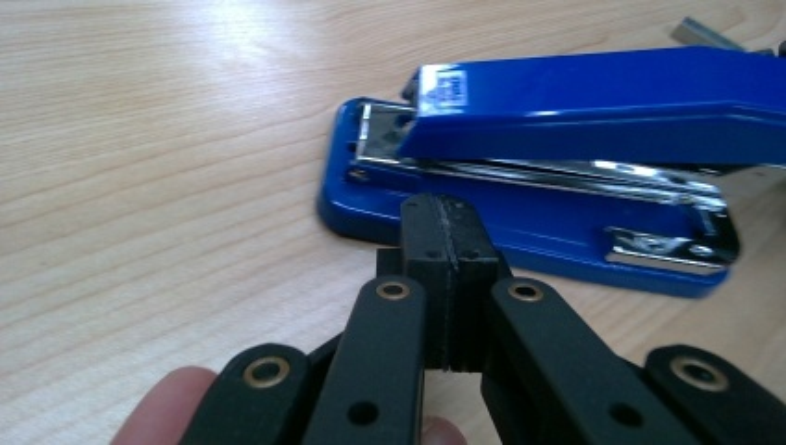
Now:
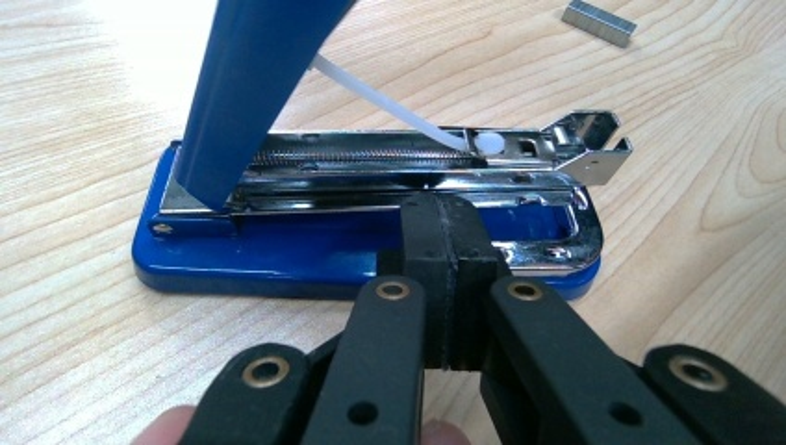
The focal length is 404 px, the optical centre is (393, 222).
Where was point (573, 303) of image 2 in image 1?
[698, 301]
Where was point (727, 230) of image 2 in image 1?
out of view
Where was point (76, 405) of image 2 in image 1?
[277, 320]
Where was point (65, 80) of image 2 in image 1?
[230, 29]
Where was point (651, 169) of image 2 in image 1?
hidden
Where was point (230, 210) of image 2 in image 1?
[421, 167]
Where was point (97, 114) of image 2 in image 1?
[261, 63]
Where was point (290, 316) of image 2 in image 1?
hidden
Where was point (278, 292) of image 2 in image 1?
hidden
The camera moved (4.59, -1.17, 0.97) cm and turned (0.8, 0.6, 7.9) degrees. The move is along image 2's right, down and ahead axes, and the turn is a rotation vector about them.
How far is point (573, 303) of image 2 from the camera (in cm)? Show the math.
Match in image 1: (698, 301)
Lens distortion: small
Corrected for the turn = (698, 301) rotated by (-0.8, -0.6, -7.9) degrees = (700, 264)
Shift in x = 700 - 573 = 127 px
Pixels from centre = 700 - 393 = 307 px
Depth = (focal length * move right - pixels from centre * move ahead) / shift = (404 * 4.59 - 307 * 0.97) / 127 = (1854.36 - 297.79) / 127 = 1556.57 / 127 = 12.3 cm
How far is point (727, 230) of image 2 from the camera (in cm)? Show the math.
Match in image 1: out of view, so can't triangulate
Depth by eye ≈ 14.6 cm
